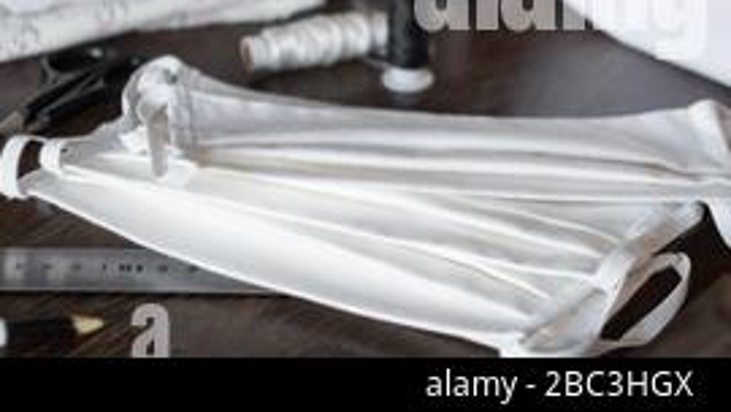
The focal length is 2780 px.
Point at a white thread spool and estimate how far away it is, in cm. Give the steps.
Location: (315, 42)
Edges: (242, 55), (385, 31)
Size in the image = √((385 - 242)² + (55 - 31)²) = 145 px
Real size ≈ 4.4 cm
Distance = focal length × real size / size in the image = 2780 × 4.4 / 145 = 84.4 cm
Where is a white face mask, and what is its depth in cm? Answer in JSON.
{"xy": [412, 207], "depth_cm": 77.1}
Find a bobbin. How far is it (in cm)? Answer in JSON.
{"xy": [404, 12], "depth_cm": 83.2}
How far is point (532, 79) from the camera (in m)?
0.852
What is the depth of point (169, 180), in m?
0.770
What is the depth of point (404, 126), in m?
0.803
